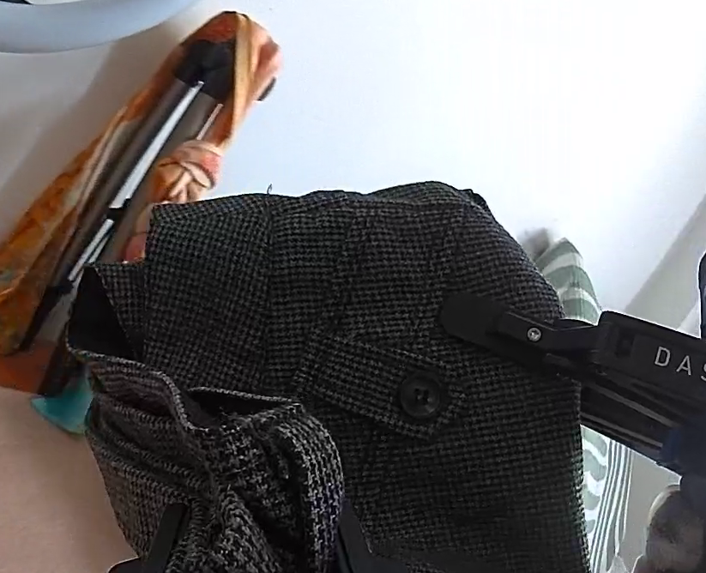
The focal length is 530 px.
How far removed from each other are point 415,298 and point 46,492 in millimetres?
267

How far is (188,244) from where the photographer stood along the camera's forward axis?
0.187 meters

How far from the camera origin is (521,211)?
2.323 feet

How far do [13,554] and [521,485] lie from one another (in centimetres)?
26.9

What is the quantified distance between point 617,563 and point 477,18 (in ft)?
3.451

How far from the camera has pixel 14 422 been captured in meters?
0.311

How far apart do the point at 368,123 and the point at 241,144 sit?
131 millimetres

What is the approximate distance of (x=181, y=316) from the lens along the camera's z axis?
0.171 m

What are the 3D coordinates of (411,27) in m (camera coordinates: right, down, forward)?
(0.065, -0.251, 0.466)

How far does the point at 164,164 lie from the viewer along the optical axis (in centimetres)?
31.7

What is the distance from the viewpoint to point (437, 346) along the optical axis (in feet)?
0.625

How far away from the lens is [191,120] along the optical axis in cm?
33.4

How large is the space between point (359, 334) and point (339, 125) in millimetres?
341

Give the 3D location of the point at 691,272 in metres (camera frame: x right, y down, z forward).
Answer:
(0.811, -0.072, 1.071)

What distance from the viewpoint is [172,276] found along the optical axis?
17.7 cm

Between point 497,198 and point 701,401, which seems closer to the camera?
point 701,401

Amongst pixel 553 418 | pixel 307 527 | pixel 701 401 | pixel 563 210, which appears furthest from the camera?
pixel 563 210

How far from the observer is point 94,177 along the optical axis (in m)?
0.347

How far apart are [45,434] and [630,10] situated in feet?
2.815

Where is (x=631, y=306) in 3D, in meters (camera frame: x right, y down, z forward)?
(0.664, 0.019, 1.128)

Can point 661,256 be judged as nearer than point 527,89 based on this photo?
No

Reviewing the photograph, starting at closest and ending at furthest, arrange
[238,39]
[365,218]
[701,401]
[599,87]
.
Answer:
[701,401] < [365,218] < [238,39] < [599,87]

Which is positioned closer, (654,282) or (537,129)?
(537,129)
